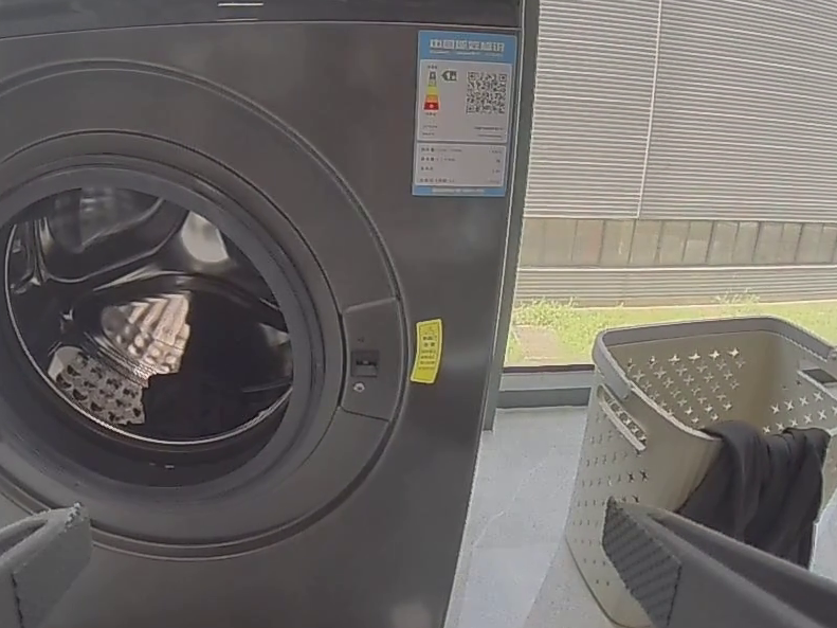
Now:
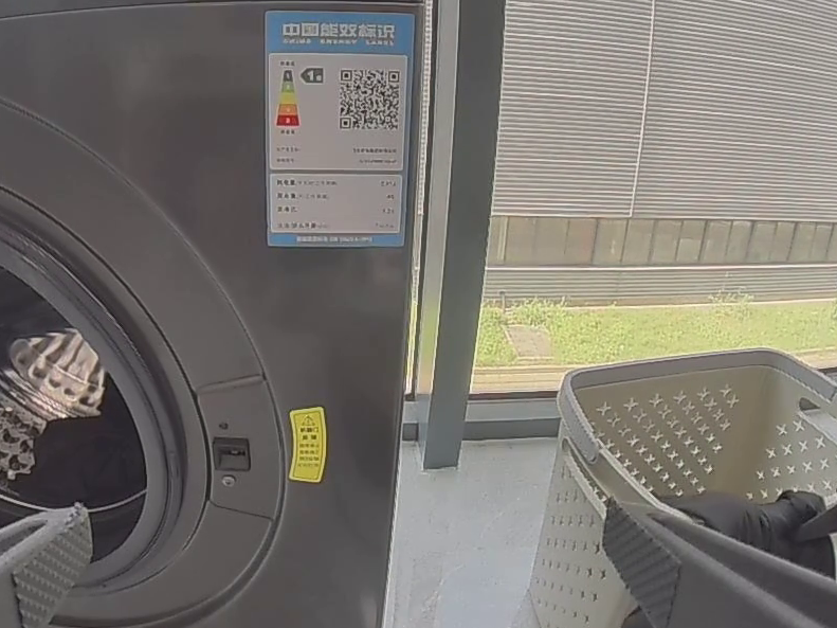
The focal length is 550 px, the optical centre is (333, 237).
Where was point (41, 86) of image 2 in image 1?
[247, 75]
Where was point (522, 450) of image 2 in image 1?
[551, 417]
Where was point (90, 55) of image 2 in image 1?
[288, 54]
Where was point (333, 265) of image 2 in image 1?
[456, 210]
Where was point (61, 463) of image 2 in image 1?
[172, 406]
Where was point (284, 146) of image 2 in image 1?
[427, 124]
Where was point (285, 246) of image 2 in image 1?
[423, 195]
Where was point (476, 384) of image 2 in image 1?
[508, 358]
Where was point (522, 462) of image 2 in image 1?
[551, 426]
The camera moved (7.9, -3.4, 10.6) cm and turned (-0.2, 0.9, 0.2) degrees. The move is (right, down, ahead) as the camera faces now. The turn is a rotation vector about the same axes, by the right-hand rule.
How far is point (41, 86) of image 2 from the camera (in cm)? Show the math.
In image 1: (247, 75)
Lens distortion: too large to triangulate
Depth by eye ≈ 24.3 cm
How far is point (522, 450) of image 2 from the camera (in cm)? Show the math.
In image 1: (551, 417)
Lens distortion: too large to triangulate
Depth by eye ≈ 99.2 cm
